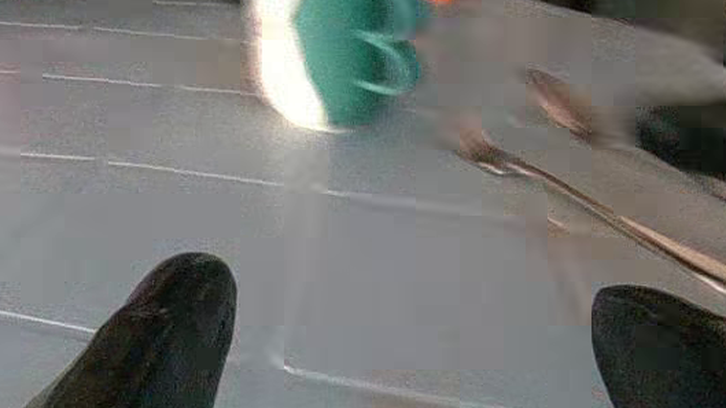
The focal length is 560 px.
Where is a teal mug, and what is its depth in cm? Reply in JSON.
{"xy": [336, 15], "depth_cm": 27.5}
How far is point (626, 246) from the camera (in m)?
0.240
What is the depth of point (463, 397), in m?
0.171
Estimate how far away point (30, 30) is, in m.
0.474
